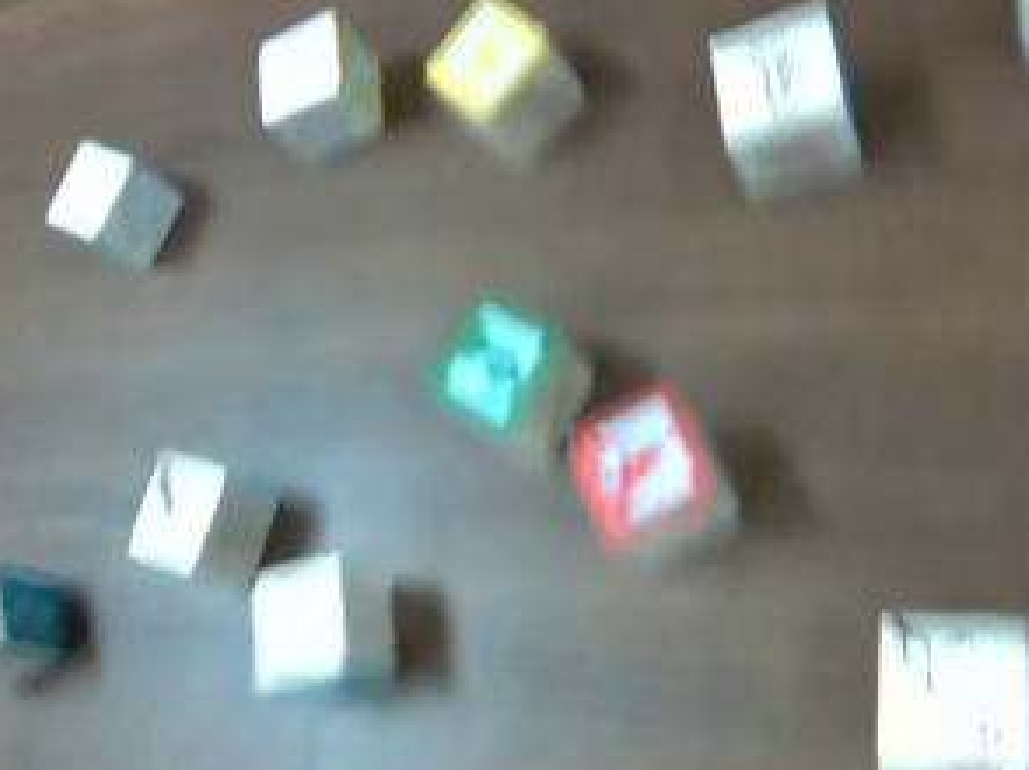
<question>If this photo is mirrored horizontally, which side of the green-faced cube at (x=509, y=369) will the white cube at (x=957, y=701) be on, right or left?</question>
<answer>left</answer>
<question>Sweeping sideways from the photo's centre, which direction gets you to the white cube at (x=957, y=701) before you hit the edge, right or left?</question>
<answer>right</answer>
